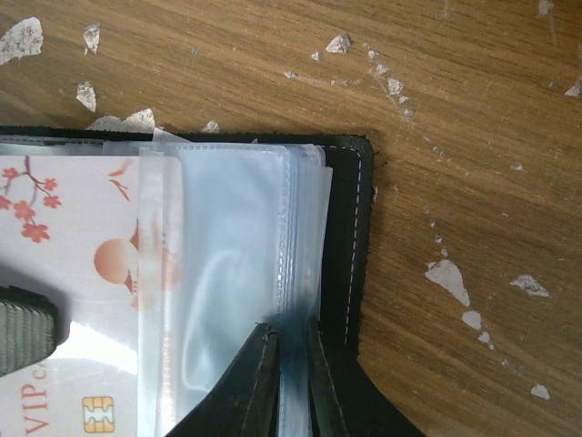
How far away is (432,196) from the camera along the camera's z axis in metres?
0.093

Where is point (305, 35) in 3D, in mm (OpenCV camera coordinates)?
(4, -52, 100)

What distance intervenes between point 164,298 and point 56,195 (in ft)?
0.128

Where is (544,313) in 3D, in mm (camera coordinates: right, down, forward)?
(63, 23, 88)

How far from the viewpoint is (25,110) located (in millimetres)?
125

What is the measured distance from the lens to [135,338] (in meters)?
0.100

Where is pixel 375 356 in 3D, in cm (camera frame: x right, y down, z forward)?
(2.3, 3.8, 9.8)

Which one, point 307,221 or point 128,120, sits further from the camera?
point 128,120

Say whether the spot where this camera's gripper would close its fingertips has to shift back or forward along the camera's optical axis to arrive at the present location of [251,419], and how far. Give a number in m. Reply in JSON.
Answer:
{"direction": "back", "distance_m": 0.039}

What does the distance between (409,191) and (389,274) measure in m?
0.023

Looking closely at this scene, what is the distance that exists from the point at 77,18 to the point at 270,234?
4.00 inches

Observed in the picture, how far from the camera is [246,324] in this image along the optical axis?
0.307ft

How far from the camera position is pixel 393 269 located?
96mm

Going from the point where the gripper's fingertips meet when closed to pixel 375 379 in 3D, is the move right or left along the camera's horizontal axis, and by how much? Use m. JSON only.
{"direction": "right", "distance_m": 0.022}

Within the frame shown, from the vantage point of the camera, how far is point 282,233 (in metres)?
0.089

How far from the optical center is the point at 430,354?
0.309 ft

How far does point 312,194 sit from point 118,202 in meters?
0.052

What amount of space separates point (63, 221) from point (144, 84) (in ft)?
0.162

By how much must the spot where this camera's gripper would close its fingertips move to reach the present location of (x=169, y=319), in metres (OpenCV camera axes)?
(-0.035, -0.005, 0.003)

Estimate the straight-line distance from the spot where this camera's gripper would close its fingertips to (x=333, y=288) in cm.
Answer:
1.8

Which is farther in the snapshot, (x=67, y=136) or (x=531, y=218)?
(x=67, y=136)

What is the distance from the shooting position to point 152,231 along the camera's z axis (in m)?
0.096

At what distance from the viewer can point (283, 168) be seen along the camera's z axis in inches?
3.42

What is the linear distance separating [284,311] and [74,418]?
71 millimetres

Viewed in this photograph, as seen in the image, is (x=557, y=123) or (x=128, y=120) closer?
(x=557, y=123)
